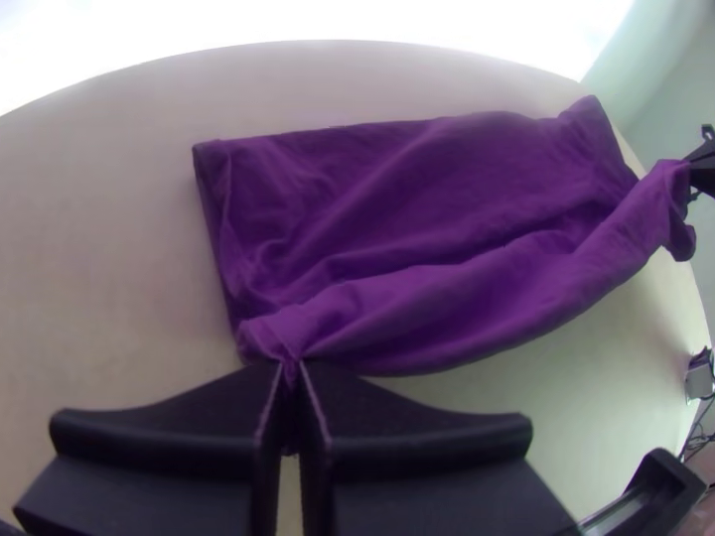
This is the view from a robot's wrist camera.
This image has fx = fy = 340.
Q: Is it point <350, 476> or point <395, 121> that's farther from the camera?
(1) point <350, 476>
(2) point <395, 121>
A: (2) point <395, 121>
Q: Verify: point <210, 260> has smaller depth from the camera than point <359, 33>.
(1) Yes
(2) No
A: (1) Yes
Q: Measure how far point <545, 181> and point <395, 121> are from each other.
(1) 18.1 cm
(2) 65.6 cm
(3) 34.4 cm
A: (1) 18.1 cm
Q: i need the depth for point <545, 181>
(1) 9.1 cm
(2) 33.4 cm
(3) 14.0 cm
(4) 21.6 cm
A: (2) 33.4 cm
